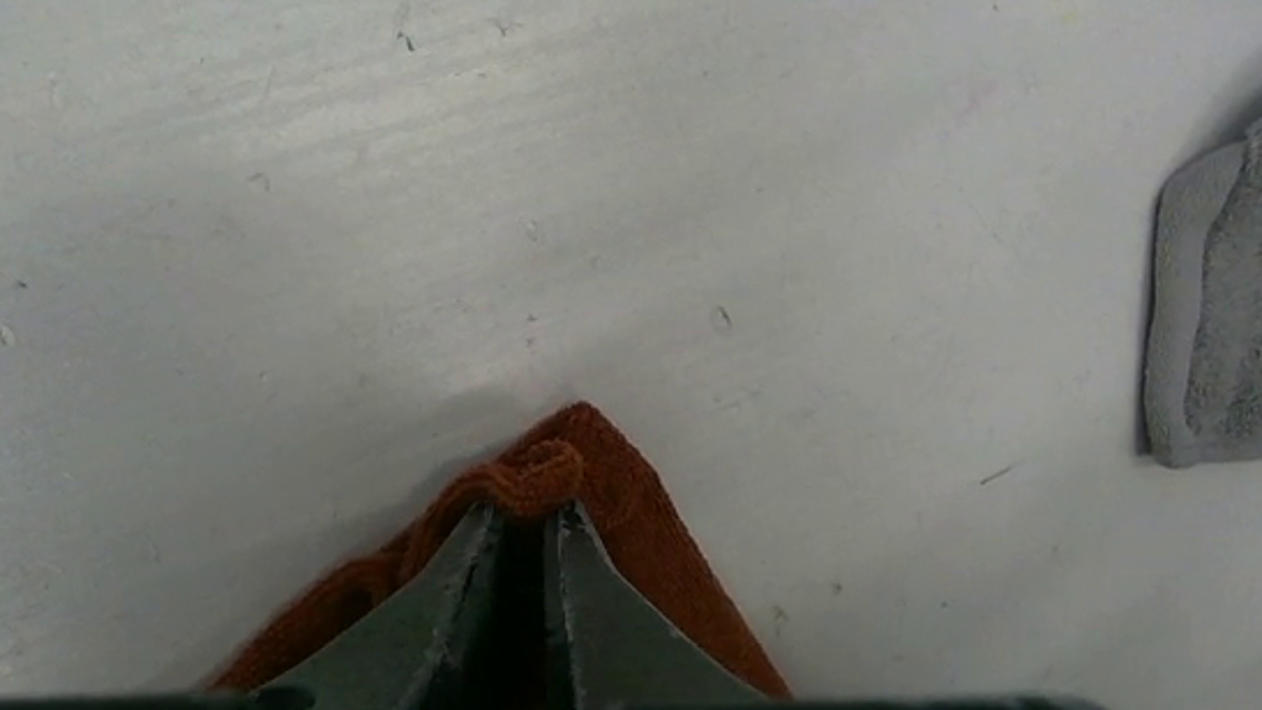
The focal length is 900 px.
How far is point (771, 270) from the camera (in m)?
0.175
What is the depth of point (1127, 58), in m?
0.203
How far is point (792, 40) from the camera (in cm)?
17.0
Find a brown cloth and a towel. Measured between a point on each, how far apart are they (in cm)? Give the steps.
Brown cloth: pixel (573, 455), depth: about 15.3 cm
Towel: pixel (1223, 358), depth: about 22.2 cm
Offset across the image: about 16.3 cm
Depth offset = 22.2 - 15.3 = 6.9 cm
Total distance = sqrt(offset across the image^2 + depth offset^2) = sqrt(16.3^2 + 6.9^2) = 17.7 cm
